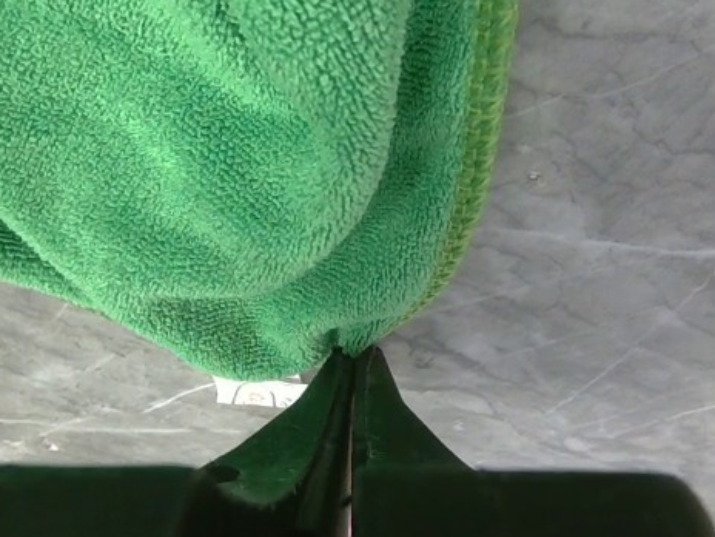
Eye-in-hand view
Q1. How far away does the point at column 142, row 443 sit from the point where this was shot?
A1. About 7.7 in from the camera.

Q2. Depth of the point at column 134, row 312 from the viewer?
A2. Estimated at 4.7 in.

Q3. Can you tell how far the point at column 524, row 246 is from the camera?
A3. Around 4.7 in.

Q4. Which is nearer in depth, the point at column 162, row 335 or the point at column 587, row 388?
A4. The point at column 162, row 335 is in front.

